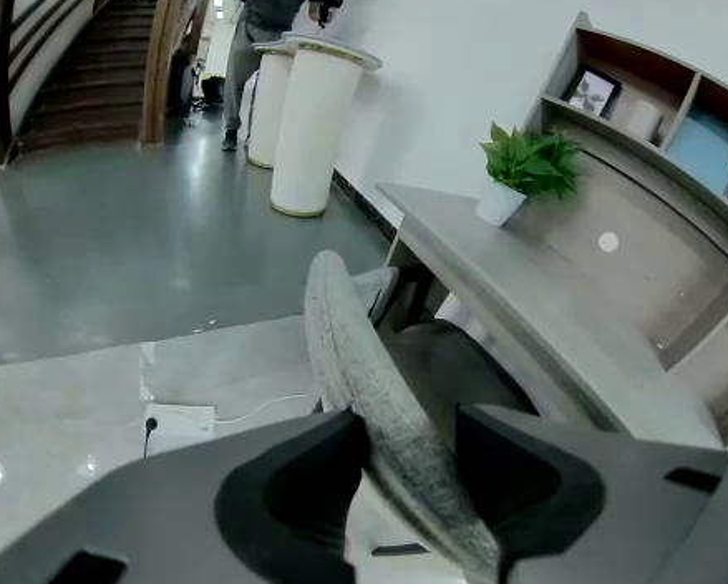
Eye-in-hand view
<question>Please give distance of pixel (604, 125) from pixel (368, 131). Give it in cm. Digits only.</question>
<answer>114.9</answer>
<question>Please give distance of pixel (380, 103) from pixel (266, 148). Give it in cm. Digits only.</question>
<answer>76.7</answer>
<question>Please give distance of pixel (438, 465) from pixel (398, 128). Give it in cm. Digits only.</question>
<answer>125.3</answer>
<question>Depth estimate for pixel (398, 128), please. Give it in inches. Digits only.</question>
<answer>40.1</answer>
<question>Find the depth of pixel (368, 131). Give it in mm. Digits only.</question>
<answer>1216</answer>
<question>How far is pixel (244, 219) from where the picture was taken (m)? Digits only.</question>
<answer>1.001</answer>
